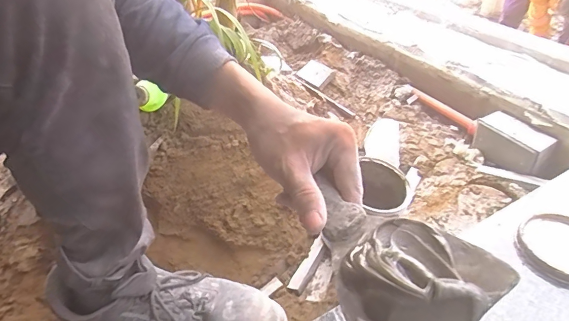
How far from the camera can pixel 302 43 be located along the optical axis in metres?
1.249

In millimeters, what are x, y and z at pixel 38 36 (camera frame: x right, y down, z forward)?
(-153, -77, 229)

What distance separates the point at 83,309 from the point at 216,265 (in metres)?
0.205

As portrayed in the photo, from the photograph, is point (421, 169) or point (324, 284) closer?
point (324, 284)

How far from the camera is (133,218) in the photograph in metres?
0.369

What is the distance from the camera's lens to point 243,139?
66.9cm

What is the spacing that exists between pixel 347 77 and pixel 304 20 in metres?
0.351

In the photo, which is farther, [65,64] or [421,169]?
[421,169]

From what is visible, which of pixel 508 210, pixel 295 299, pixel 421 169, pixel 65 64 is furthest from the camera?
pixel 421 169

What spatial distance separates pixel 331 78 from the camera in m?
1.089

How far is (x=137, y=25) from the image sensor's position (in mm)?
358

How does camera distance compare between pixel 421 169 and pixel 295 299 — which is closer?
pixel 295 299

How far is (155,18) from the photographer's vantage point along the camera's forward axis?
36.3 centimetres

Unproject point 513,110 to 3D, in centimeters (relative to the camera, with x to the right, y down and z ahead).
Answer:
(43.5, -9.7, 77.2)

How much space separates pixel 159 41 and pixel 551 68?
0.830 metres

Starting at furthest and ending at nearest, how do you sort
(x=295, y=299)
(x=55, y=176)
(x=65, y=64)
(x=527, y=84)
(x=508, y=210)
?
1. (x=527, y=84)
2. (x=295, y=299)
3. (x=508, y=210)
4. (x=55, y=176)
5. (x=65, y=64)

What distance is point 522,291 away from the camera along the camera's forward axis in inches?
15.98

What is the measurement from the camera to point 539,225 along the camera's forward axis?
0.471m

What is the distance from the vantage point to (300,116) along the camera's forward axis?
317 mm

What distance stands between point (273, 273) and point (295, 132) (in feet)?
1.124

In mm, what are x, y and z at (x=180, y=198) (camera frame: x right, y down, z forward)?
(-167, 60, 616)

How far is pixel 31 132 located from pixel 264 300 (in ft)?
1.122

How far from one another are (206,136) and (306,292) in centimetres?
29.4
